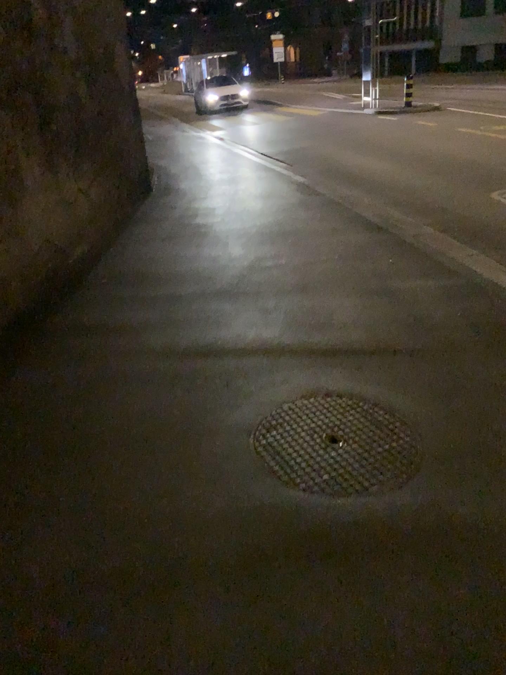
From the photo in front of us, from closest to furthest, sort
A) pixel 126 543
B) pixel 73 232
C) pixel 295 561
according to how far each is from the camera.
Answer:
pixel 295 561, pixel 126 543, pixel 73 232

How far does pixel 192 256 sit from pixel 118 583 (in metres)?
3.42

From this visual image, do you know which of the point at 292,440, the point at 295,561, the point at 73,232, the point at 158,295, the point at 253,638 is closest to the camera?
the point at 253,638

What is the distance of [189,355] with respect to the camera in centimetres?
315

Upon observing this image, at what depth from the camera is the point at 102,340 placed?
3.41 meters

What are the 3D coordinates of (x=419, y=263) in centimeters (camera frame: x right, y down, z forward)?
(133, -53, 444)

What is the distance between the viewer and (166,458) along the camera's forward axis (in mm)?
2330

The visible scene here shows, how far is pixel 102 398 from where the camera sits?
2.79m

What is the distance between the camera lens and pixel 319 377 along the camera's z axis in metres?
2.88

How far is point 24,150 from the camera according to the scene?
13.5 feet

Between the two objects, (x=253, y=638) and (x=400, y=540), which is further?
(x=400, y=540)

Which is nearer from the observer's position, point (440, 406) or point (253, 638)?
point (253, 638)

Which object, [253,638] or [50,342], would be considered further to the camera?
[50,342]

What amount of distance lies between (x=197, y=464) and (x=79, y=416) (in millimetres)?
713

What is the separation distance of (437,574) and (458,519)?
27 centimetres

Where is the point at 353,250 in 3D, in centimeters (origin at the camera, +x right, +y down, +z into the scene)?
(87, -68, 480)

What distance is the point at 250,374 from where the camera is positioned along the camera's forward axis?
293 cm

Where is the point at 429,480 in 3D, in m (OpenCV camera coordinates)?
(0.67, 0.57, 2.12)

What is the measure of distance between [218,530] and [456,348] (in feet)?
5.86

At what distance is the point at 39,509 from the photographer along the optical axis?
2098 millimetres

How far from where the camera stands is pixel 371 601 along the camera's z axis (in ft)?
5.40

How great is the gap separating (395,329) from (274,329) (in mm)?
726

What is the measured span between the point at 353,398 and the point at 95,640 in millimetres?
1549
